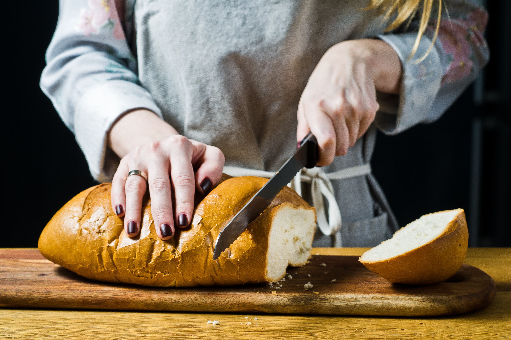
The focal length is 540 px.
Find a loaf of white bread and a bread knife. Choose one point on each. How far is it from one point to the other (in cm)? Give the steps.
Loaf of white bread: pixel (189, 247), depth ≈ 56.9 cm
Bread knife: pixel (268, 193), depth ≈ 58.9 cm
Difference in the image plane ≈ 10.0 cm
Depth difference = 58.9 − 56.9 = 2.0 cm
Straight-line distance = √(difference in the image plane² + depth difference²) = √(10.0² + 2.0²) = 10.2 cm
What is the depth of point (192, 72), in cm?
79.2
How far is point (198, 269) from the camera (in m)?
0.572
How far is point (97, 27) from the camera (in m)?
0.765
